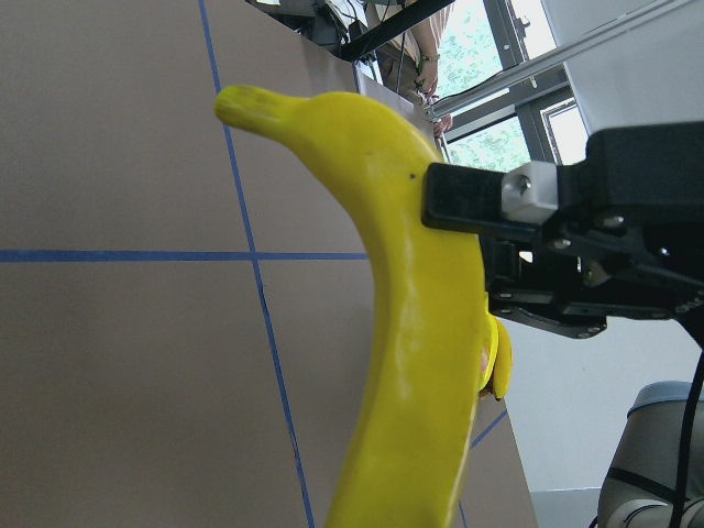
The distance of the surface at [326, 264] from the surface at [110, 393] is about 0.39m.
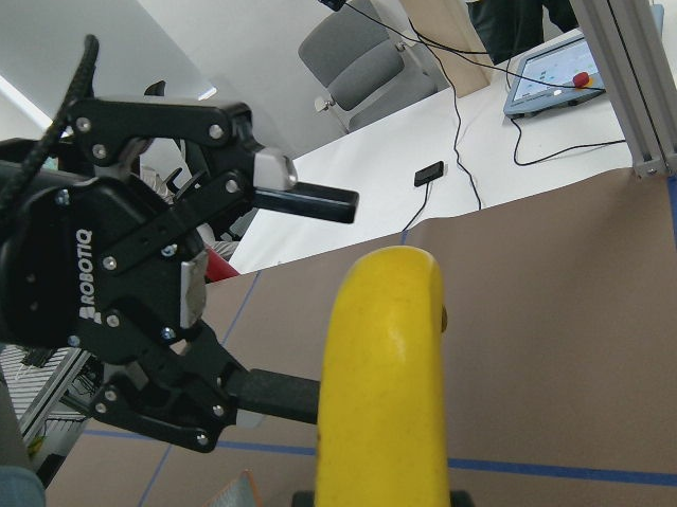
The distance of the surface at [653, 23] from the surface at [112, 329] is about 0.56m.
